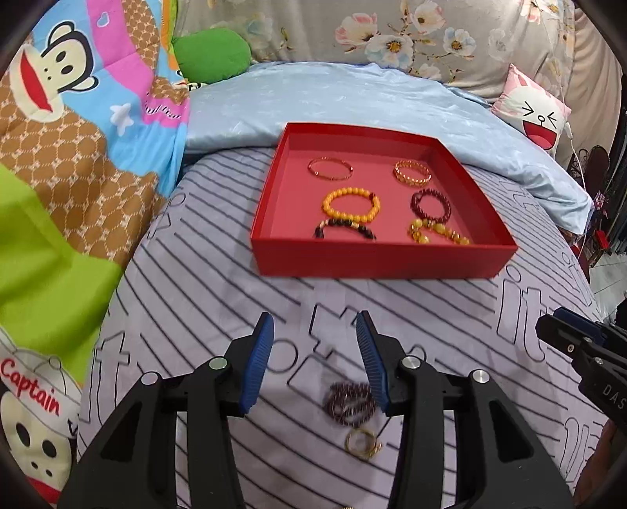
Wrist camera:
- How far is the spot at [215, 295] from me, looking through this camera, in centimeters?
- 19.1 centimeters or so.
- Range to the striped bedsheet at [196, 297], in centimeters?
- Somewhere near 18.8 centimeters.
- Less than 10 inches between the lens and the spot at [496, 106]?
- No.
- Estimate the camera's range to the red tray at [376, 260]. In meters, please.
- Depth: 0.182 meters.
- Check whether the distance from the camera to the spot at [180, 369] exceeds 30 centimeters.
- No.
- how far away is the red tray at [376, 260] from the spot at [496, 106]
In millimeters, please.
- Roughly 1165 millimeters in a straight line.
